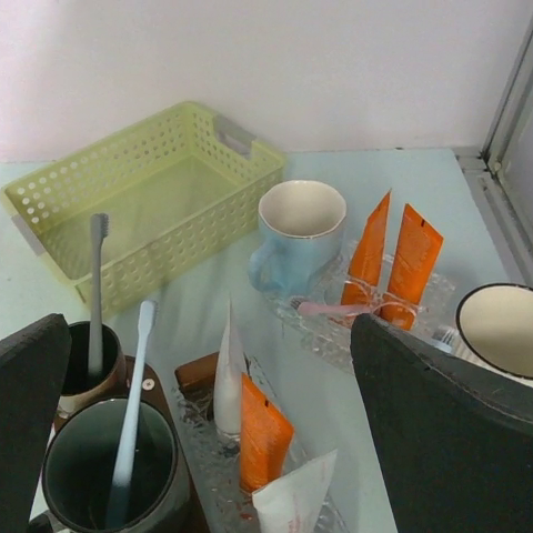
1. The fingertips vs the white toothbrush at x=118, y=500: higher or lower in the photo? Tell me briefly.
The fingertips are higher in the photo.
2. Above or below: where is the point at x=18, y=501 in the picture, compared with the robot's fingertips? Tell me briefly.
The point at x=18, y=501 appears below the robot's fingertips in the picture.
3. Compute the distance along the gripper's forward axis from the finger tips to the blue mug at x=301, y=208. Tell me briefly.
Still 10.3 in.
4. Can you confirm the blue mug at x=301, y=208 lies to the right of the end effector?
yep
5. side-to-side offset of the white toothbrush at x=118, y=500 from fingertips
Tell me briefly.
Close to 2.5 in left.
